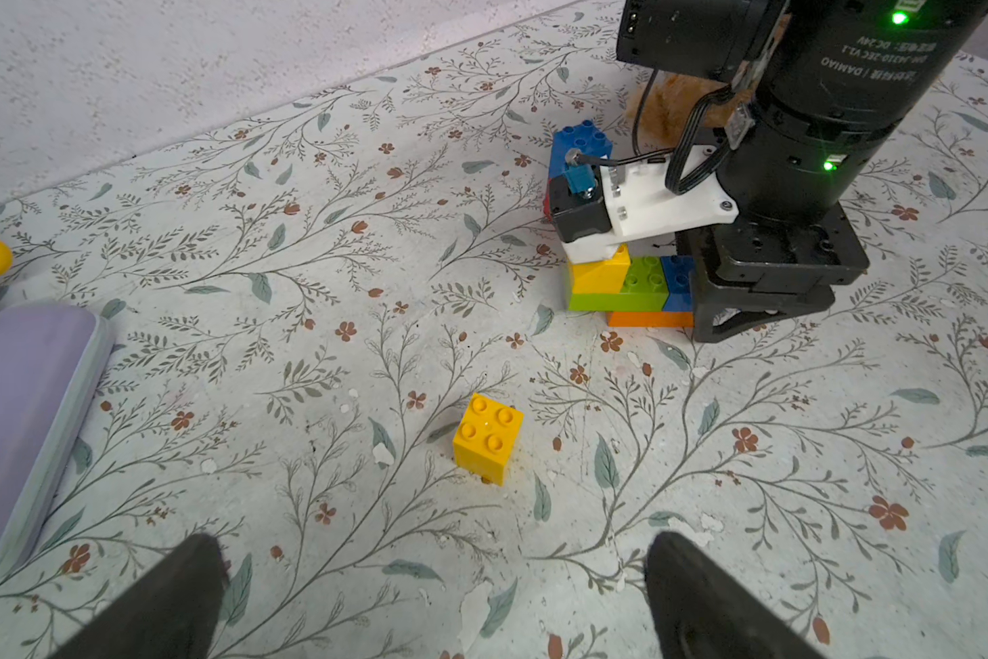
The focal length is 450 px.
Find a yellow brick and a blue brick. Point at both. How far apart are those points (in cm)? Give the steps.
Yellow brick: pixel (492, 422), depth ≈ 26.5 cm
Blue brick: pixel (677, 267), depth ≈ 29.9 cm
Offset across the image ≈ 15.3 cm
Depth offset = 29.9 − 26.5 = 3.4 cm
Straight-line distance = √(offset across the image² + depth offset²) = √(15.3² + 3.4²) = 15.7 cm
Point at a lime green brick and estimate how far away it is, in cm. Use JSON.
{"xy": [641, 295], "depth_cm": 29.8}
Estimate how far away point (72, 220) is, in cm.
44.3
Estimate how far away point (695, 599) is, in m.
0.08
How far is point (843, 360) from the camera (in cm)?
30.3
